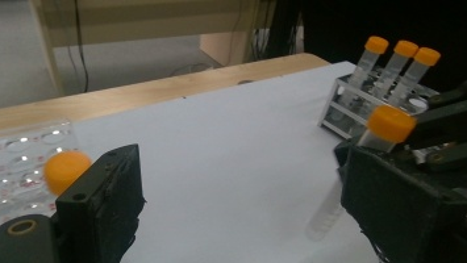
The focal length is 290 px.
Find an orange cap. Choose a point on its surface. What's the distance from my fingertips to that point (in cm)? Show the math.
Where the fingertips would meet: pixel (238, 162), depth ≈ 11.2 cm
Orange cap: pixel (66, 166), depth ≈ 13.1 cm
Forward = object depth - fingertip depth = 13.1 - 11.2 = 1.9 cm
Right of the fingertips ≈ -7.7 cm
Down from the fingertips ≈ 0.2 cm
Distance = √(forward² + right² + down²) = √(1.9² + (-7.7)² + 0.2²) = 7.9 cm
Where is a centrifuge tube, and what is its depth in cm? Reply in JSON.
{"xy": [405, 49], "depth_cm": 31.4}
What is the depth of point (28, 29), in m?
2.351
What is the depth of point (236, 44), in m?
1.824
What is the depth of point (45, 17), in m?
1.250
